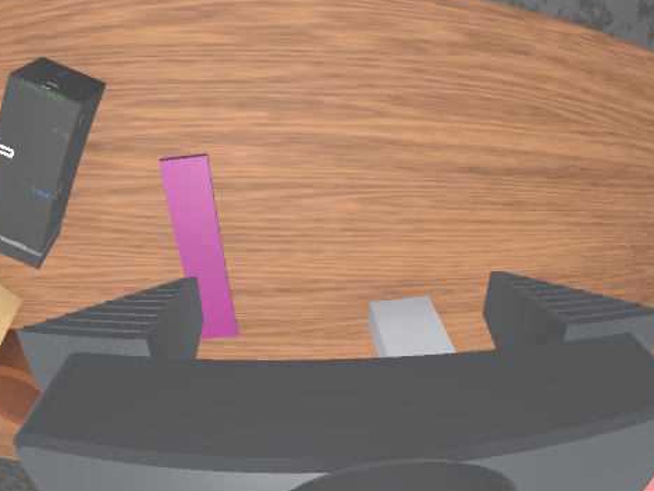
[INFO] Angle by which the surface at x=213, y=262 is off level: 0 deg
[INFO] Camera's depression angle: 54 deg
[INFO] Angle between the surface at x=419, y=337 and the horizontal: 90 deg
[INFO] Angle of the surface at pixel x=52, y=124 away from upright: 90 deg
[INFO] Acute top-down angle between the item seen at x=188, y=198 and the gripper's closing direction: 89 deg
